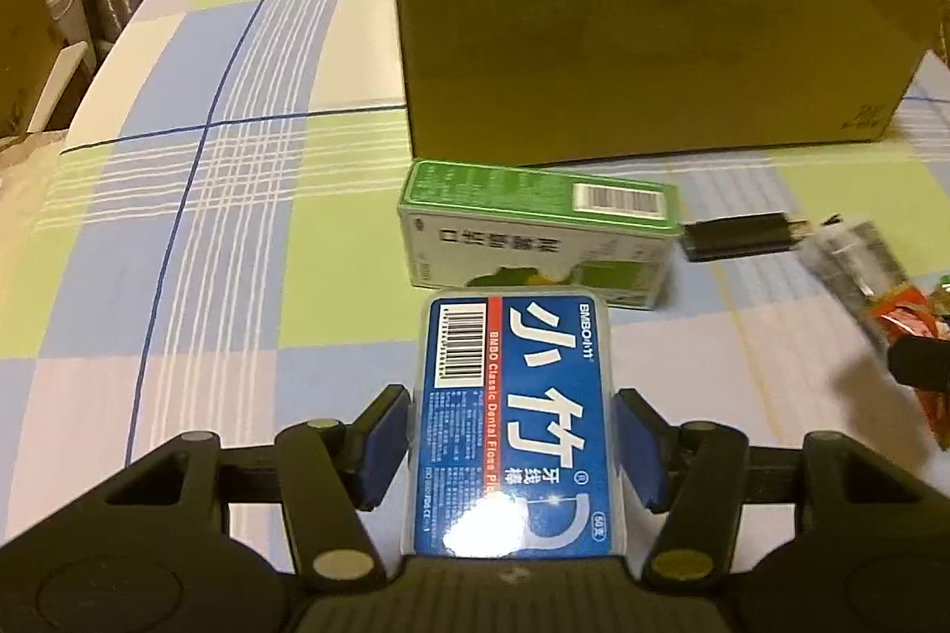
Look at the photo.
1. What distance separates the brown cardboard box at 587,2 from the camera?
24.0 centimeters
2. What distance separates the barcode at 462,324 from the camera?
15.8 centimeters
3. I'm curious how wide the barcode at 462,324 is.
1.3 centimeters
